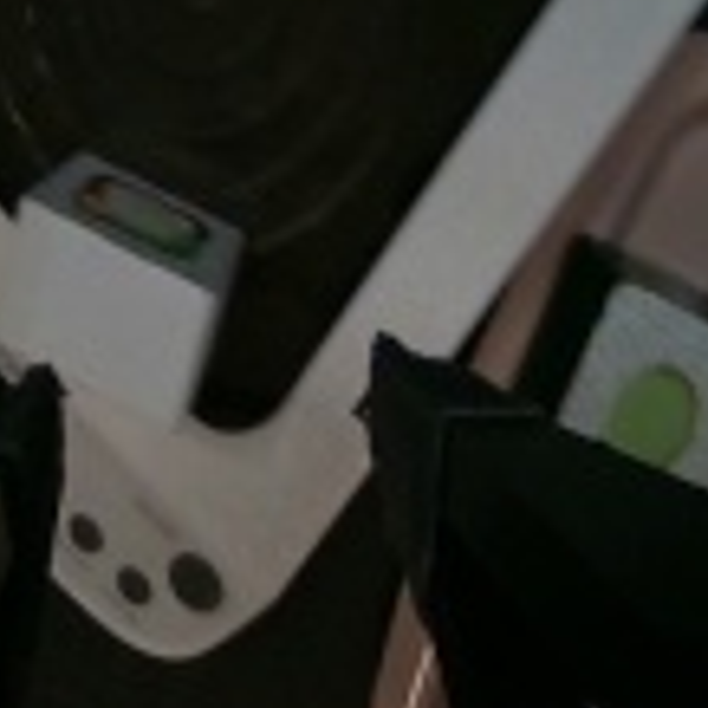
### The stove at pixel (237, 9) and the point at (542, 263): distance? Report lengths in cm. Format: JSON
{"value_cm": 7.9}

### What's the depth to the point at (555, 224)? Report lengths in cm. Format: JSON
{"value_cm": 23.3}

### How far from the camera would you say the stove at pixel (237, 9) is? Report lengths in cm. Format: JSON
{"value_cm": 22.6}

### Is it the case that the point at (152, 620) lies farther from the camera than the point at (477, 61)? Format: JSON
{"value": true}

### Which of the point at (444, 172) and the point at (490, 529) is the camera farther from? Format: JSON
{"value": "point at (444, 172)"}

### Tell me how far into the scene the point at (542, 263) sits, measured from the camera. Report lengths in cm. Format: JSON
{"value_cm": 23.4}

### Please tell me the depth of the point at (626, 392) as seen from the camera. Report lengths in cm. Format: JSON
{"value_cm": 22.4}

